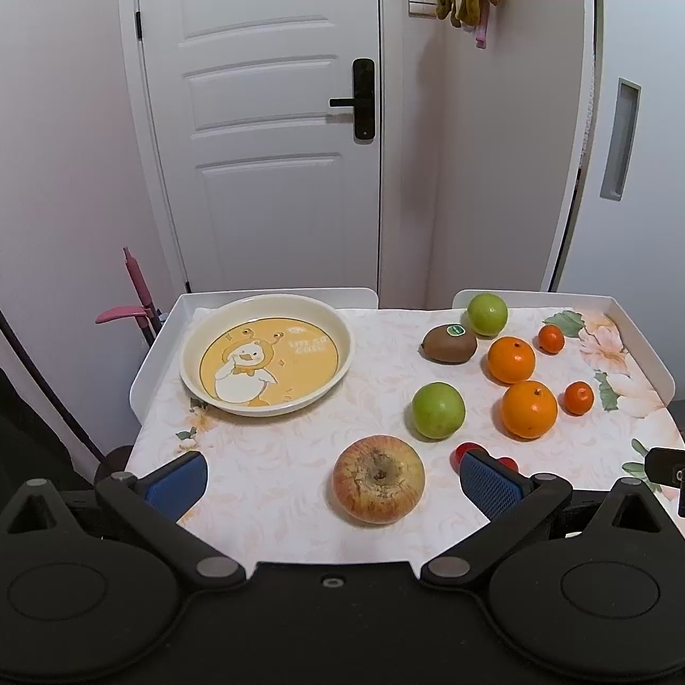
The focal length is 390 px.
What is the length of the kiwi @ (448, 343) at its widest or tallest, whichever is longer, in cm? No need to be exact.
Roughly 7 cm.
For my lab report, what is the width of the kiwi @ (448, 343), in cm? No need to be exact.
4 cm, roughly.
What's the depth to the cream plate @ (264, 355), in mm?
The camera is 468 mm from the cream plate @ (264, 355).
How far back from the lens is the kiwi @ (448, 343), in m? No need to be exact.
Somewhere near 0.44 m.
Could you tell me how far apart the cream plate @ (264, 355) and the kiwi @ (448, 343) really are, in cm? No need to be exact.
The distance is about 22 cm.
